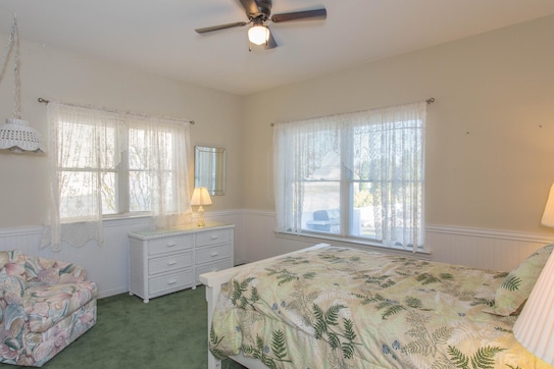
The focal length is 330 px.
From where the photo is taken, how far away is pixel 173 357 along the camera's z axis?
2.43 meters

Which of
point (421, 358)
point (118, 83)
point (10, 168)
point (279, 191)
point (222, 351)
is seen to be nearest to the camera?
point (421, 358)

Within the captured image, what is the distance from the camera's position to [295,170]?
4337 millimetres

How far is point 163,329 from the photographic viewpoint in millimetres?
2879

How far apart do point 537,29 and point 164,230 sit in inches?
160

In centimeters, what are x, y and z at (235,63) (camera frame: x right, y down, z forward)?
(-48, -136, 370)

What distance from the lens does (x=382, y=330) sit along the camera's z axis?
1.54m

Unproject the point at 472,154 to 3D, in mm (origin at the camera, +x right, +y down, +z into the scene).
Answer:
(1811, -276, 3103)

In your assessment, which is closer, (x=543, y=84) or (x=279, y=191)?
(x=543, y=84)

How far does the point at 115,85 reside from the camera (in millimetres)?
3685

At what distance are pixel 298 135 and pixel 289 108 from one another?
0.43m

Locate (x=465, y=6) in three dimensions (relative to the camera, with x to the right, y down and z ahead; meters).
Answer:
(1.43, -1.35, 2.57)

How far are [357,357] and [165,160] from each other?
3.27 m

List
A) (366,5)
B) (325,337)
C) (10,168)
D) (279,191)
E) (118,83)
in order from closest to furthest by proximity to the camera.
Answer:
(325,337) → (366,5) → (10,168) → (118,83) → (279,191)

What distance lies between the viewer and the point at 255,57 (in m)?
3.54

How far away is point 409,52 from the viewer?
11.3ft

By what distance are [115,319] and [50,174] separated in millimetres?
1584

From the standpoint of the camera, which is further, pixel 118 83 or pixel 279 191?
pixel 279 191

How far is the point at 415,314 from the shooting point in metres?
1.58

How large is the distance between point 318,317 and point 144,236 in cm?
242

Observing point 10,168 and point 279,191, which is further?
point 279,191

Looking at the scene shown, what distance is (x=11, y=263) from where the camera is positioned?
8.64 ft

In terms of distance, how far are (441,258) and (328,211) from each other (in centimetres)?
137
